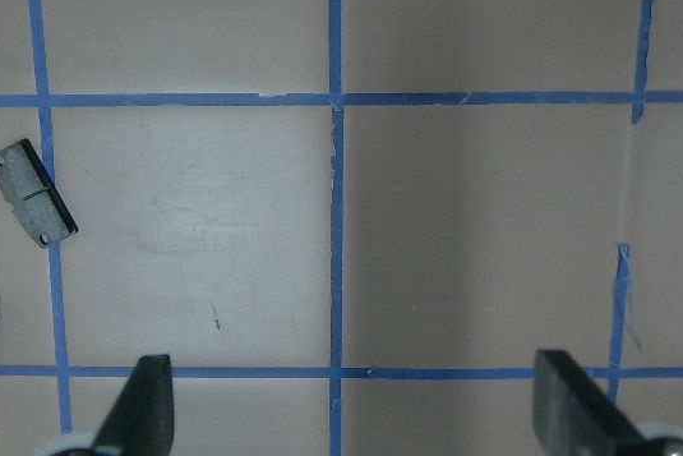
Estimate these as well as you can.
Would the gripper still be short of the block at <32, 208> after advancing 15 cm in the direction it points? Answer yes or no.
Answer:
yes
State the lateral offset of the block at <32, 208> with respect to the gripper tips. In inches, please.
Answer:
left 9.4 in
